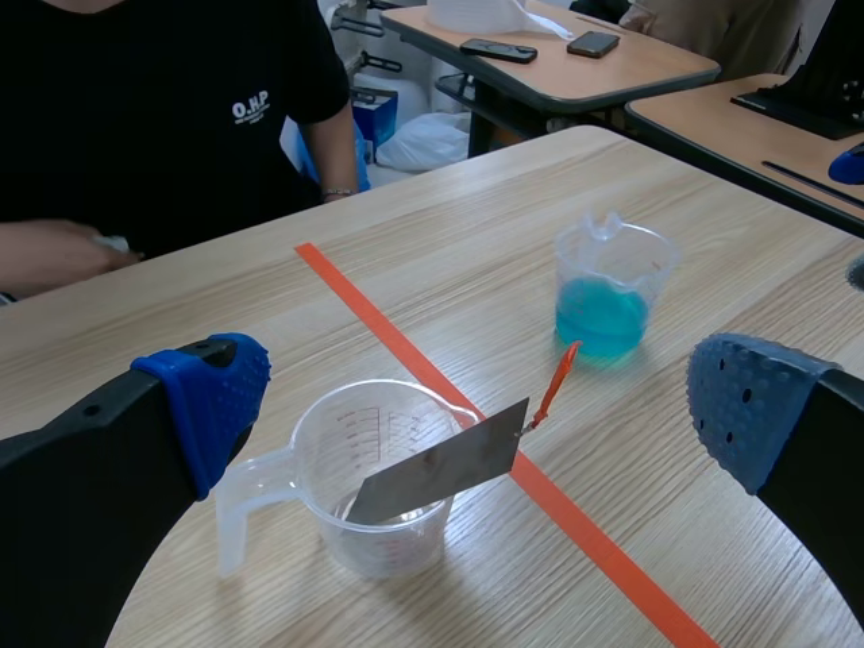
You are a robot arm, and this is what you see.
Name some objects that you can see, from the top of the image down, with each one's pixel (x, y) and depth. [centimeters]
- black smartphone: [596, 45]; 112.0 cm
- black smartphone: [516, 54]; 107.6 cm
- black monitor stand: [825, 97]; 85.2 cm
- blue box: [374, 111]; 226.7 cm
- white plastic bag: [428, 141]; 229.5 cm
- clear plastic measuring cup: [612, 274]; 46.7 cm
- clear plastic measuring cup: [358, 431]; 32.3 cm
- orange tape strip: [681, 629]; 29.6 cm

